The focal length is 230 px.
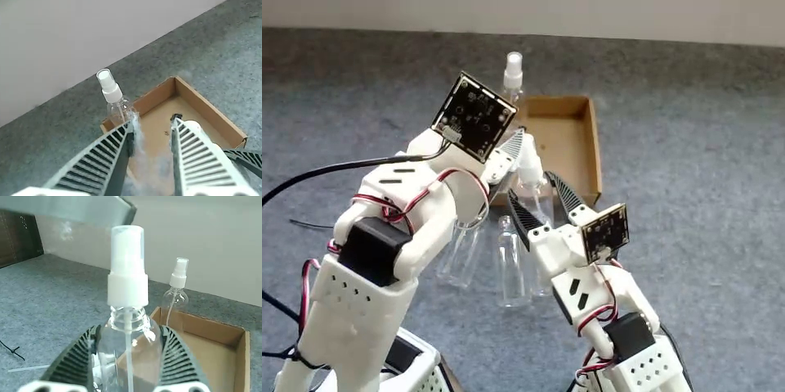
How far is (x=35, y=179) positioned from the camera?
0.392 metres

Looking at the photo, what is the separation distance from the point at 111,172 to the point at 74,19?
0.380 meters

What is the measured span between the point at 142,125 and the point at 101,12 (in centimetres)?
22.5

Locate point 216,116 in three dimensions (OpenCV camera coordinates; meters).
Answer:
(0.124, 0.027, 0.335)

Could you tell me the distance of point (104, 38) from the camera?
47.3 centimetres

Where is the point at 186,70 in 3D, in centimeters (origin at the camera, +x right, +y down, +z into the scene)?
(10.9, -5.4, 44.8)

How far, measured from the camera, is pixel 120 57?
52.0cm

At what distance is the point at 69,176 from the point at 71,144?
0.337 meters

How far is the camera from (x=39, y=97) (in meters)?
0.490

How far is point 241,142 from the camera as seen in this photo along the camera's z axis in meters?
0.301

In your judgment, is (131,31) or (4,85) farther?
(131,31)

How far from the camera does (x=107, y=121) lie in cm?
37.7

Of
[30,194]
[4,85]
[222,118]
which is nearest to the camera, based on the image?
[30,194]

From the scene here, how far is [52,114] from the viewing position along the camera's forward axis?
0.474 metres

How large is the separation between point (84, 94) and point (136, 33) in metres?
0.173

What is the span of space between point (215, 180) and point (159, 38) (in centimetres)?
47.7

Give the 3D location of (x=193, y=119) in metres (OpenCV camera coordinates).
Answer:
(0.102, 0.035, 0.378)

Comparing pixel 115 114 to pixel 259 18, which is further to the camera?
pixel 259 18

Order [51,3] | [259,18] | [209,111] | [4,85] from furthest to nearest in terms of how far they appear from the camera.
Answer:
1. [259,18]
2. [4,85]
3. [51,3]
4. [209,111]

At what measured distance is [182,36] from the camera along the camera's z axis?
51.4 centimetres

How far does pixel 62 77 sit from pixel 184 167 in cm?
42.9

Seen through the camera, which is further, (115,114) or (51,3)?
(51,3)

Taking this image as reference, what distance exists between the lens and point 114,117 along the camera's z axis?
1.069ft
